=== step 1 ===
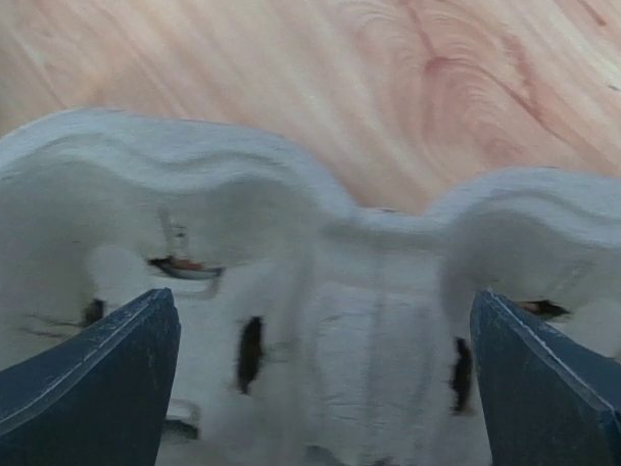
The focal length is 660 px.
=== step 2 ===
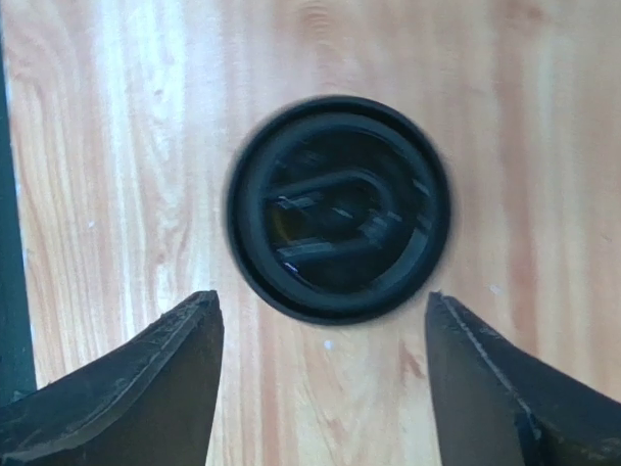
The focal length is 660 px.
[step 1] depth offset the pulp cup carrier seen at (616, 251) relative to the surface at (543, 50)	-3in
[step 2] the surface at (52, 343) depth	14in
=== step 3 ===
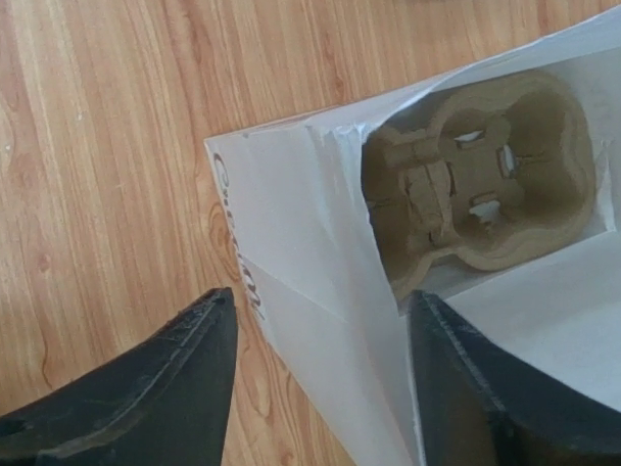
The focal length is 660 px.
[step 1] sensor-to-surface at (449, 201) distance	6in
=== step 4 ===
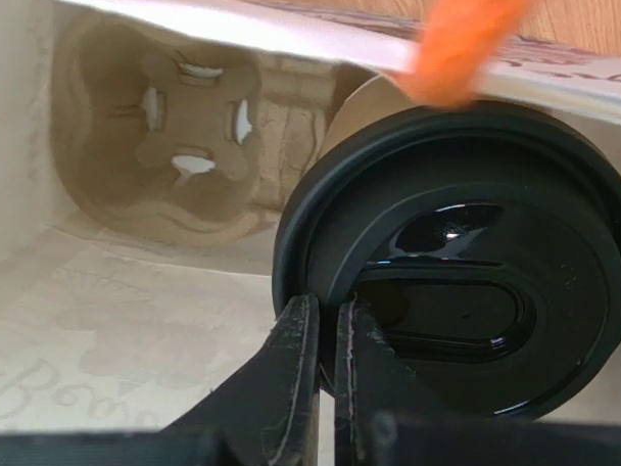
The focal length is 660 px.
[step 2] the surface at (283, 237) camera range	9in
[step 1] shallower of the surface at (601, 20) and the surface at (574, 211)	The surface at (574, 211)
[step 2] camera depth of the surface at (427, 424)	14in
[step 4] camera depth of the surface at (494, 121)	5in
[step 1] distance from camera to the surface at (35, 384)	4in
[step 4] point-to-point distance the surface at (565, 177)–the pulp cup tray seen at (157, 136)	9in
